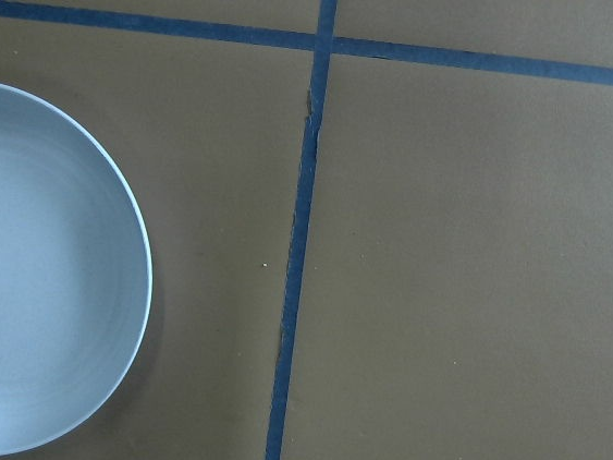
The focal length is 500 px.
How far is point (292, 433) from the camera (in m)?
0.333
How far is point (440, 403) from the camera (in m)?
0.329
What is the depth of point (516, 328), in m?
0.323
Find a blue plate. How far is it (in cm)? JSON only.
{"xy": [34, 273], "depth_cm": 32.2}
